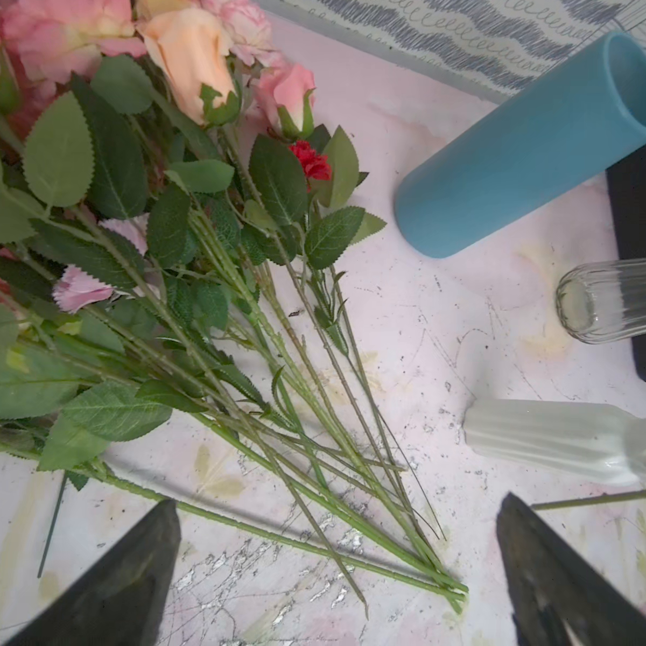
As viewed by the camera, the gripper fingers sit, relative to the pale pink bloom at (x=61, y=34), on the right.
Relative to the pale pink bloom at (x=61, y=34), the matte teal cylindrical vase at (x=588, y=113) is, in the camera's directions, 297 mm right, 11 mm down and 50 mm forward.
